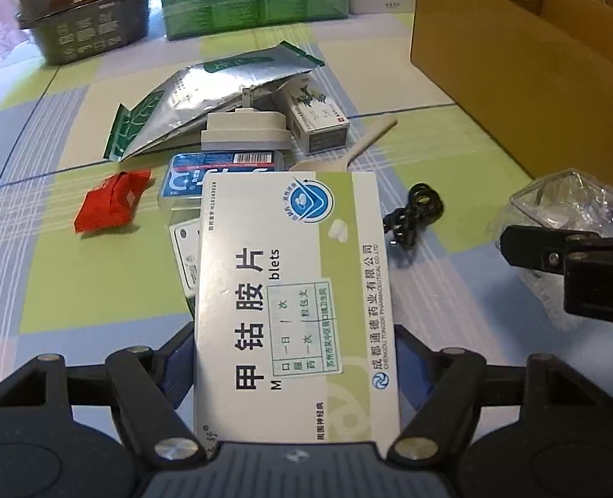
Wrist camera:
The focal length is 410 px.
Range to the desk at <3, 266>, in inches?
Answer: Estimated at 10.2 inches.
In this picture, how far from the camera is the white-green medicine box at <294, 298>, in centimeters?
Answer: Estimated at 14.0 centimeters.
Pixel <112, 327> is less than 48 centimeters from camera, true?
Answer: Yep
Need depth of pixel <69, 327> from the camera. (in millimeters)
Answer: I'd say 229 millimeters.
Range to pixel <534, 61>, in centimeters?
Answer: It's 26.2 centimeters away.
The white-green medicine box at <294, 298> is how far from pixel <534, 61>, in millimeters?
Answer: Just about 274 millimeters.
